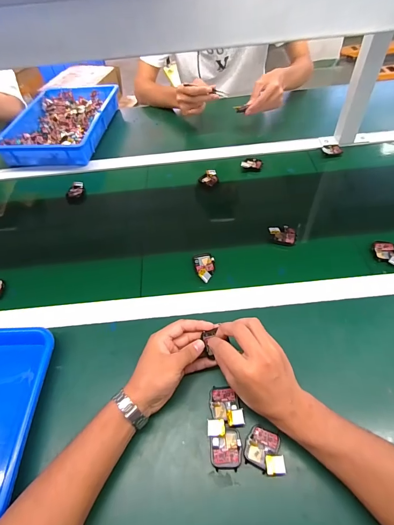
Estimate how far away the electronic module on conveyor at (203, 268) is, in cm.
56.2
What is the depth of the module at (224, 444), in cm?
39.0
